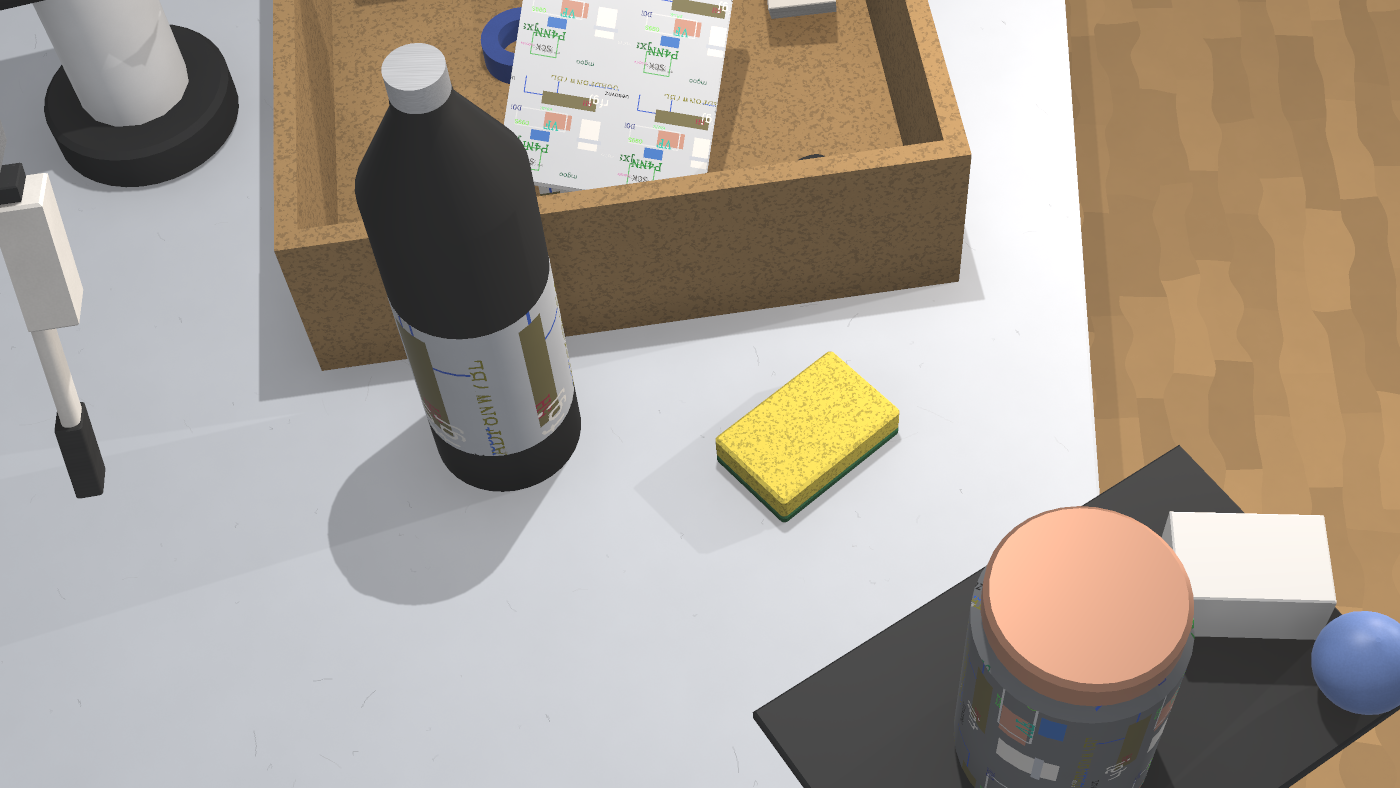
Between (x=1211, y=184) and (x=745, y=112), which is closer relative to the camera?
(x=745, y=112)

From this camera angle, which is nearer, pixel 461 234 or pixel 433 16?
pixel 461 234

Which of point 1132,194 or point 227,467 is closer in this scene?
point 227,467

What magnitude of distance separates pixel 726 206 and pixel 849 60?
24.5 cm

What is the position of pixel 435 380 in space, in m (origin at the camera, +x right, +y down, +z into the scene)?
(-0.143, -0.007, 1.004)

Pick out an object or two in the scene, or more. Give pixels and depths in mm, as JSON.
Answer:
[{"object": "sponge", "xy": [807, 436], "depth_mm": 1071}, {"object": "bottle", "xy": [468, 278], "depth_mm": 921}]

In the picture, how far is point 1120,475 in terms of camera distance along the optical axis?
1.999m

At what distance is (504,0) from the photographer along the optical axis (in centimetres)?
131.3

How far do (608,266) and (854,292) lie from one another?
0.526 feet

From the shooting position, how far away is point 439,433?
3.487 ft

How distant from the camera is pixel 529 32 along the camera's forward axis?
1.133 m

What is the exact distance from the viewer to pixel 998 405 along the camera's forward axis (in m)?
1.105

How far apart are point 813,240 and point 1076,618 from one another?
516 millimetres

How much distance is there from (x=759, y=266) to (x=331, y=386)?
273 mm

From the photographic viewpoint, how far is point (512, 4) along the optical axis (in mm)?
1311

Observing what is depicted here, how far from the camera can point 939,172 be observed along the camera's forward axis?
1067mm

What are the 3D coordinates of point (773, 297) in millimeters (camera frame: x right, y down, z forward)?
(45, -60, 1145)

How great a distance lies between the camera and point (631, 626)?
103.7 centimetres
